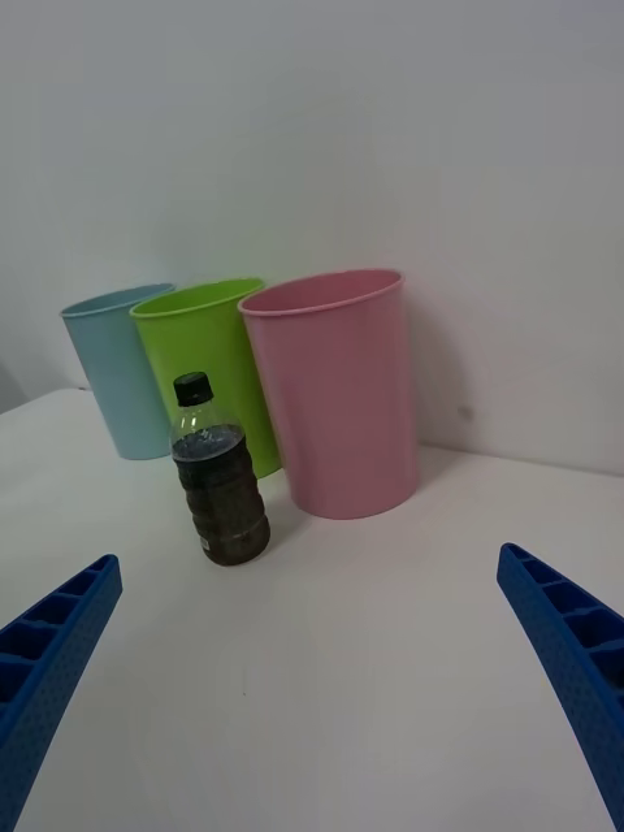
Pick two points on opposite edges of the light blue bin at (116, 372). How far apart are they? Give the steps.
True span ≈ 23.8 cm
Opposite edges: (118, 291), (118, 450)
Span in pixels = 450 - 291 = 159 px
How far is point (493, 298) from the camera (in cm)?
50.0
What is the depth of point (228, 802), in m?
0.295
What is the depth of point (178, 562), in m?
0.510
